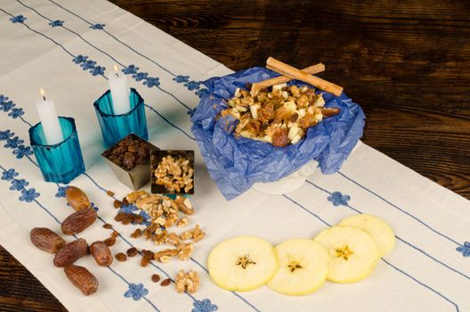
How far into the scene is the nut pile at (x=277, y=113), counting from the camera?
a) 197.2 cm
b) 116.4 cm
Answer: b)
How far into the scene is the cinnamon stick at (x=303, y=76), counting from the camera?
a) 348.1 cm
b) 119.7 cm
c) 204.1 cm
d) 70.2 cm
Answer: b)
How far into the scene is the blue tissue paper wrapping, counting from the camera?
a) 113.5 cm
b) 184.4 cm
Answer: a)
How far into the scene is the blue glass votive holder at (x=59, y=152), counting from the camera?
a) 119.5 cm
b) 58.1 cm
Answer: a)
